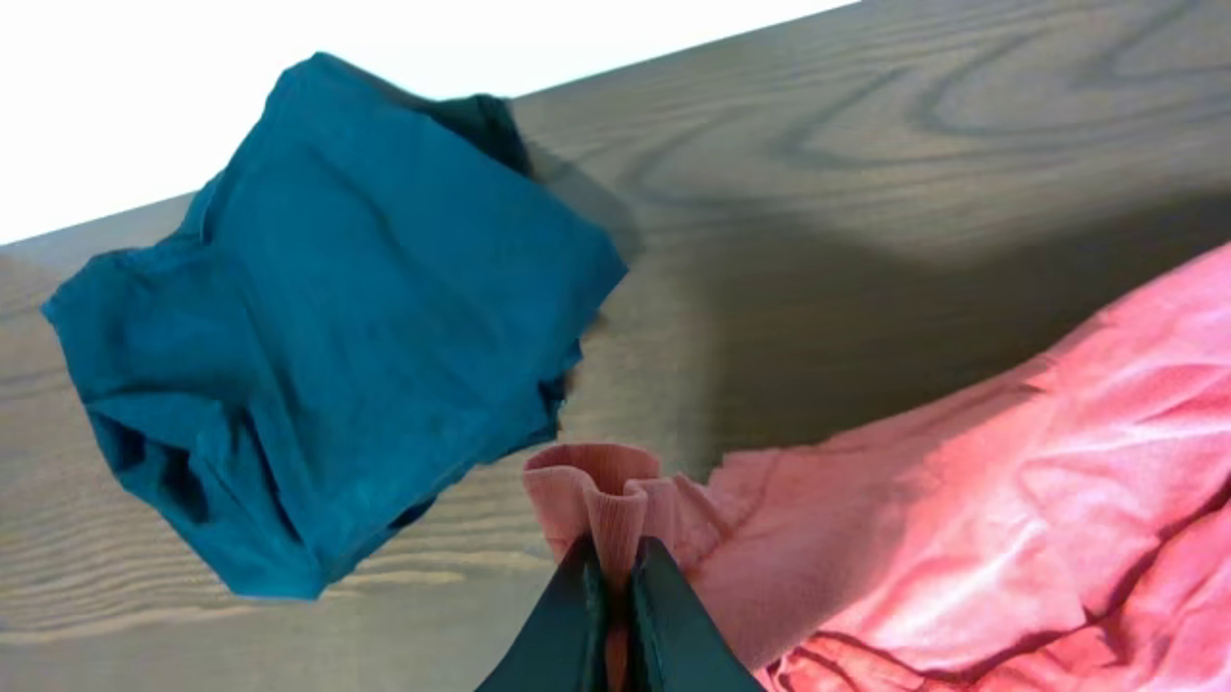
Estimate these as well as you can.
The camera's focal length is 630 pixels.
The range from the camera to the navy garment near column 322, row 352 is thirty-six centimetres.
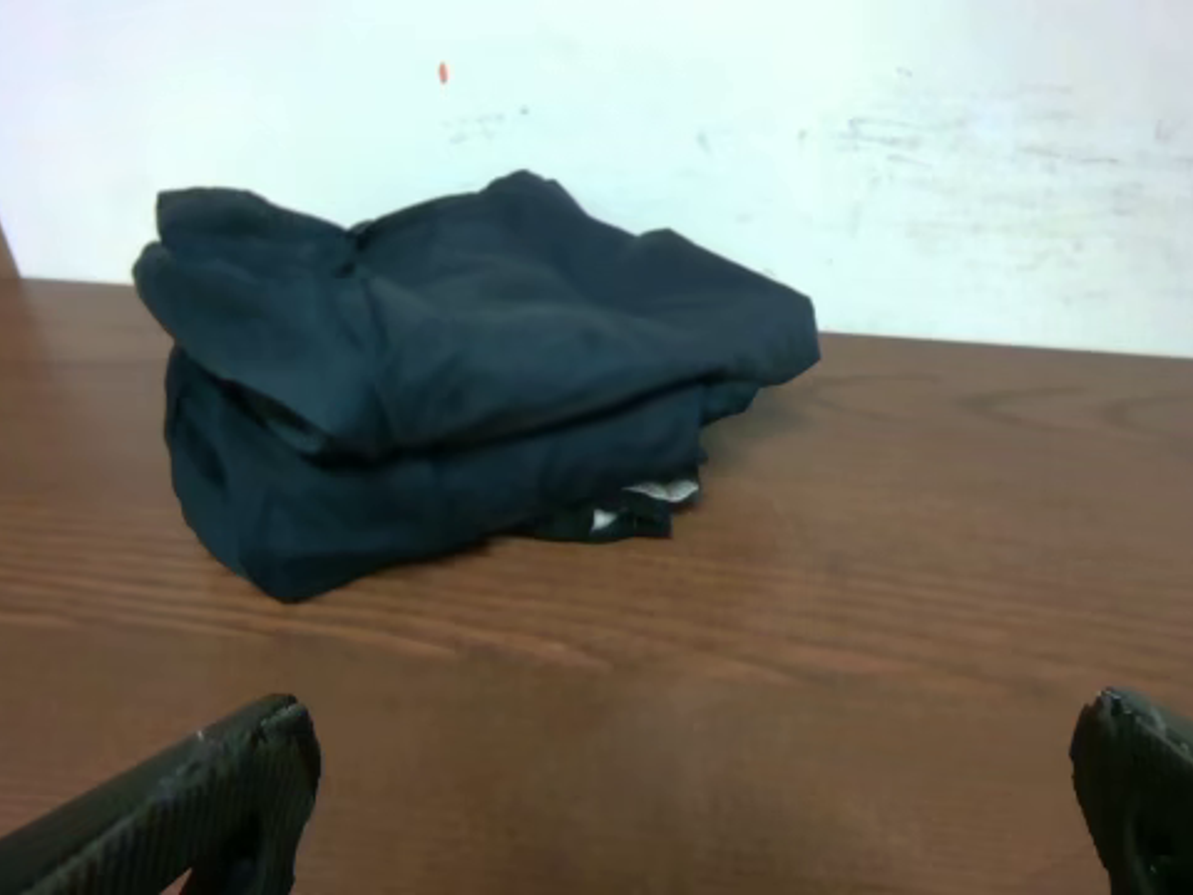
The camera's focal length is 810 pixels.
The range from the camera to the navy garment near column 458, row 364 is twenty-nine centimetres.
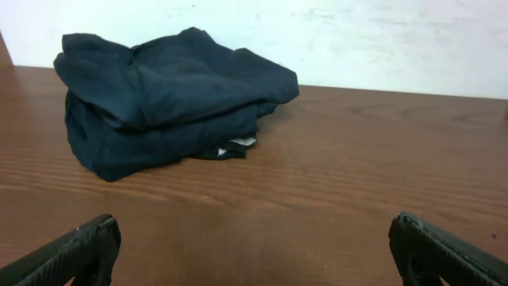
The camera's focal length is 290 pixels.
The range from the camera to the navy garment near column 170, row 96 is twenty-nine centimetres.
